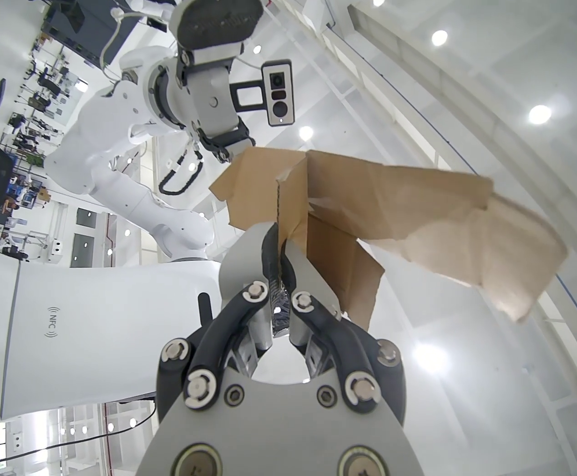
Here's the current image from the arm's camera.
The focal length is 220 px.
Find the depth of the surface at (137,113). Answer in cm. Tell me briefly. I'd estimate 27.0 centimeters.
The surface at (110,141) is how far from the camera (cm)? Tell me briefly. It's 32.9 centimeters away.
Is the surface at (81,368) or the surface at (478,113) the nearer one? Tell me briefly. The nearer one is the surface at (81,368).
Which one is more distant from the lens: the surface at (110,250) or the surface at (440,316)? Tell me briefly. The surface at (110,250).
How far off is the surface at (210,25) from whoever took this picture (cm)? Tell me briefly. 13.3 centimeters, roughly.
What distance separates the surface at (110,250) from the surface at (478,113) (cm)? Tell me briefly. Roughly 1000.3 centimeters in a straight line.
